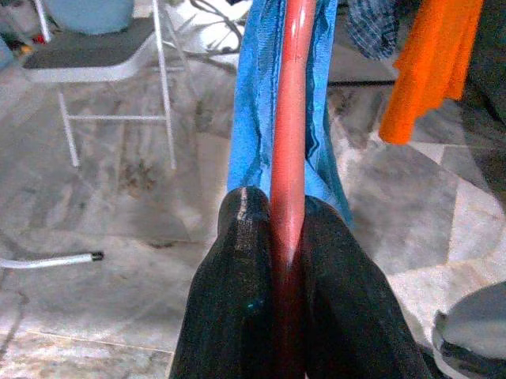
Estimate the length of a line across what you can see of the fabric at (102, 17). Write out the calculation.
Real span: about 23.7 cm
Endpoints: (54, 17), (130, 17)
Span in the image = 130 - 54 = 76 px
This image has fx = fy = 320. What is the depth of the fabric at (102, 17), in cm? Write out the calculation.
Depth = focal length * real span / span in the image = 320 * 23.7 / 76 = 99.8 cm
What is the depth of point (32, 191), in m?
1.124
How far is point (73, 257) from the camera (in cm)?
90.1
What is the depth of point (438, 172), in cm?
101.0
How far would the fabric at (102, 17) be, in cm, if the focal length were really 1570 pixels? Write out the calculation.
Depth = focal length * real span / span in the image = 1570 * 23.7 / 76 = 489.6 cm
